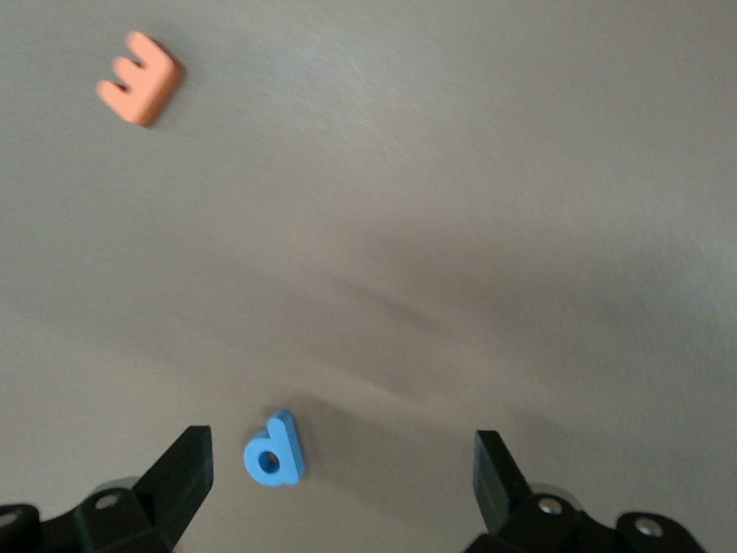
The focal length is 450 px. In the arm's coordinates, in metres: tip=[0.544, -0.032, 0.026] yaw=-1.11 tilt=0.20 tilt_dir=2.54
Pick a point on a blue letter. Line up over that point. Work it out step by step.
Blue letter: at (272, 455)
Going straight down, the gripper lands at: (361, 408)
Gap right in the image: about -0.045 m
Gap up in the image: about -0.027 m
Image right, in the arm's axes = (cos(yaw), sin(yaw)) = (cos(-1.11), sin(-1.11)) = (0.445, -0.896)
Image up, in the arm's axes = (-sin(yaw), cos(yaw)) = (0.896, 0.445)
Move = gap right * image right + gap up * image up = -0.045 * (0.445, -0.896) + (-0.027) * (0.896, 0.445) = (-0.044, 0.028) m
New position = tip + move = (0.544, -0.032) + (-0.044, 0.028) = (0.500, -0.004) m
Length of the move = sqrt((-0.044)^2 + 0.028^2) = 0.052 m
Lined up before the move (within 0.02 m)? 0.052 >= 0.02, so no
